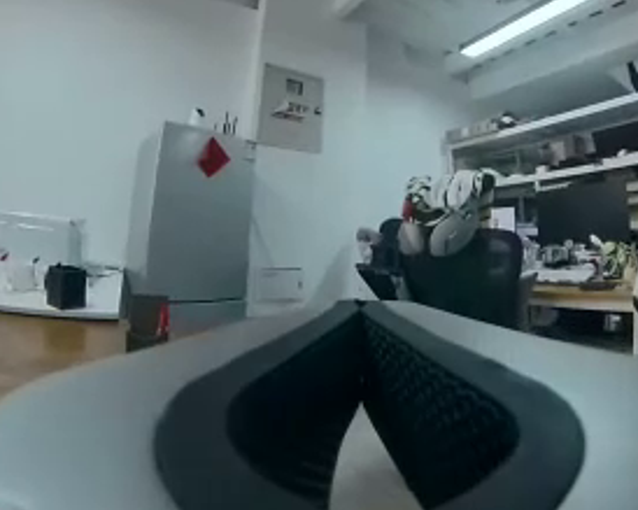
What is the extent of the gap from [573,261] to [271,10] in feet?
9.024

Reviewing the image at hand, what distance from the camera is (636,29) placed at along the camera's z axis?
1.882 m

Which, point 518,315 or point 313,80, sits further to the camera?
point 313,80

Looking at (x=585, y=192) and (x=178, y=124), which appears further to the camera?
(x=585, y=192)

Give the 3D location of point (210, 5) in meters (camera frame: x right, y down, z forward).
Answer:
(-0.874, -1.779, 2.129)

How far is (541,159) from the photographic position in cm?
270.0

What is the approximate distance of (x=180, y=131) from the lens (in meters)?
1.606

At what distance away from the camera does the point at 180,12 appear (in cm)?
203.7

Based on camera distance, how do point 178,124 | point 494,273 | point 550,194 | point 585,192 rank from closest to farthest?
1. point 494,273
2. point 178,124
3. point 585,192
4. point 550,194

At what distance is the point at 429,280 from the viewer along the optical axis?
54.05 inches

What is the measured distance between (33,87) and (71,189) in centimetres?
67.3

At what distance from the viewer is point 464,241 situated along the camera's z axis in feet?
3.727

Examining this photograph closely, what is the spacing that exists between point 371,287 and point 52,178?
212.2cm

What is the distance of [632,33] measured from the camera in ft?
6.342

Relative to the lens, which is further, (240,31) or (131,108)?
(240,31)

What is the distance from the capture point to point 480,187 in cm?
113.0

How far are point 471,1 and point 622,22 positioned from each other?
4.887ft

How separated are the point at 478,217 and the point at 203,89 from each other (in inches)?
78.04

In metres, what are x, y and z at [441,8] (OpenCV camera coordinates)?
(1.062, -2.106, 2.410)

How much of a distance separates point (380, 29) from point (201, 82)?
186.4 cm

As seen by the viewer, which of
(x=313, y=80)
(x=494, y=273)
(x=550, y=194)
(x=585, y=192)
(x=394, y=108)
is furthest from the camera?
(x=394, y=108)

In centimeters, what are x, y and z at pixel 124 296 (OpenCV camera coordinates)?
(-92.9, 23.9, 167.9)

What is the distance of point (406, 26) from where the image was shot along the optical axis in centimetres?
276.9
